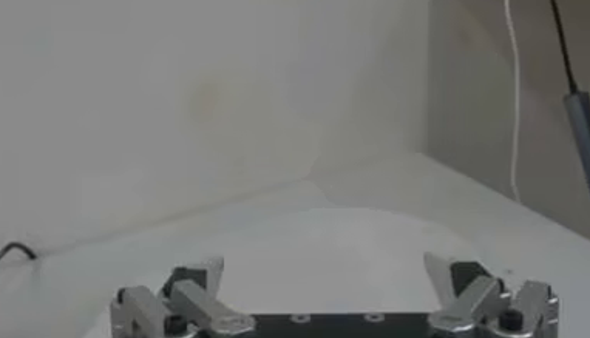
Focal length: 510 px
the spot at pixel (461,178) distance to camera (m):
0.617
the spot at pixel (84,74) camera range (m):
0.621
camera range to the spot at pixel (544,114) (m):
0.792
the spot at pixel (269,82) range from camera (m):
0.682
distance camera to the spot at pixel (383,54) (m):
0.715
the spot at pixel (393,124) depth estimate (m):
0.746
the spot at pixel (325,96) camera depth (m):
0.708
